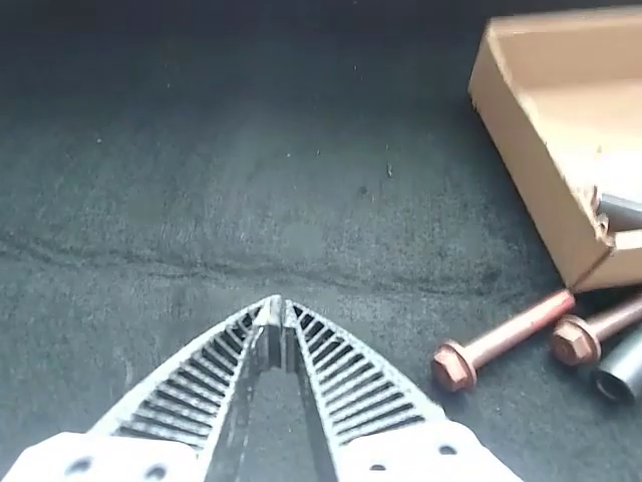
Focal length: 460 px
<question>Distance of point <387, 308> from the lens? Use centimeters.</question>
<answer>19.6 cm</answer>
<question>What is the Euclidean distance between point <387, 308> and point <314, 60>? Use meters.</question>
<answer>0.180 m</answer>
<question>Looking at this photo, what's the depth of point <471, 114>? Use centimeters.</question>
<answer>27.7 cm</answer>
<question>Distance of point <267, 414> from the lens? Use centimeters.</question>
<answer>17.0 cm</answer>
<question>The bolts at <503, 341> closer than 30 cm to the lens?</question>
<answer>yes</answer>
